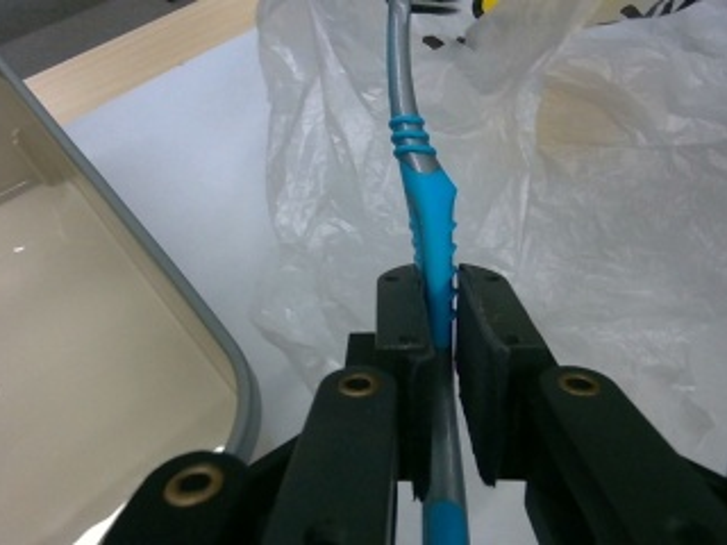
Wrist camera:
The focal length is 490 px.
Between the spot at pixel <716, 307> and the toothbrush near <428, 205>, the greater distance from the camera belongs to the spot at pixel <716, 307>.
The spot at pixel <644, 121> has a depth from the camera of 32.7 cm.
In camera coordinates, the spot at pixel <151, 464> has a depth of 23.3 cm.
